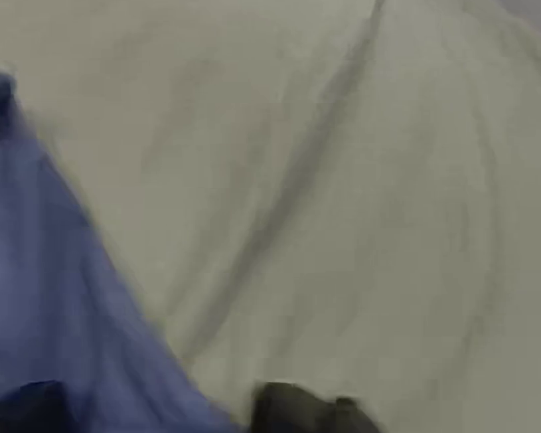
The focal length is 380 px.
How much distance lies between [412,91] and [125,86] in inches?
6.76

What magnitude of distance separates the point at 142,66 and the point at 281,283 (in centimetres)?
11.5

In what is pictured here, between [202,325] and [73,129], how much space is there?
0.089 metres

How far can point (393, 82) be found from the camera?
222mm

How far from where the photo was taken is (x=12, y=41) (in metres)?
0.143

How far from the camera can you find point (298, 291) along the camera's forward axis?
0.415 feet

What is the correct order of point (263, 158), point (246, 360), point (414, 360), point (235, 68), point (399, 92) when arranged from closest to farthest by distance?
point (246, 360), point (414, 360), point (263, 158), point (235, 68), point (399, 92)

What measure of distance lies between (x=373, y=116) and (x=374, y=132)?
12mm

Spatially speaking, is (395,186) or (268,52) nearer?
(395,186)

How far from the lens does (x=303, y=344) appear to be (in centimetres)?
11.8

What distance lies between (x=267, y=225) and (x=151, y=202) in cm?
4.2

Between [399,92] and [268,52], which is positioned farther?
[399,92]

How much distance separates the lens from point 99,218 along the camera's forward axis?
0.111 m

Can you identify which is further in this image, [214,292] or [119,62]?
[119,62]

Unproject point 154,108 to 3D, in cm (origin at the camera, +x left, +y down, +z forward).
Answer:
(4.6, -4.5, 14.7)

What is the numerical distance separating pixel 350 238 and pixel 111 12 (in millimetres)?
169

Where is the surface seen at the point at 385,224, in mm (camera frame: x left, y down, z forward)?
(-49, 3, 156)

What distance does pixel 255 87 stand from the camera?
174 millimetres

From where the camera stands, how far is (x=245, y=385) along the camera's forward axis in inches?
4.14

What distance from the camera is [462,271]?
0.160 metres

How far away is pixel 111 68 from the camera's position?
0.498 feet

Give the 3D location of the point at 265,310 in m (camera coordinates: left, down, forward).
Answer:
(0.001, 0.030, 0.119)

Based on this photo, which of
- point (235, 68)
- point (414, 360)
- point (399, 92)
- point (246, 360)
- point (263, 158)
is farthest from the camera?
point (399, 92)
